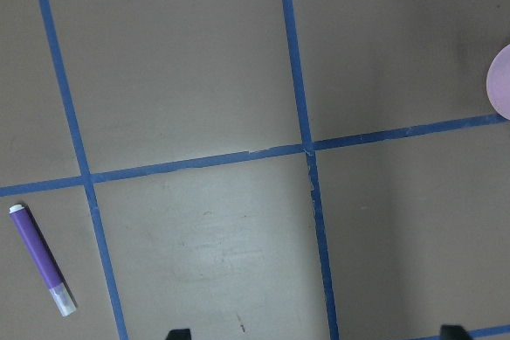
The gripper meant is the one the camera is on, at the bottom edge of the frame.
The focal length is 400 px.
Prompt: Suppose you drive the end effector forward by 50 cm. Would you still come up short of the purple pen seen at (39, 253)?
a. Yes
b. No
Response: b.

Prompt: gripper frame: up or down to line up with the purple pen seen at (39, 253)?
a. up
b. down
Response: b.

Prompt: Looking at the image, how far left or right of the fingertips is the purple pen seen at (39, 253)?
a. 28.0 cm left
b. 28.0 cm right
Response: a.

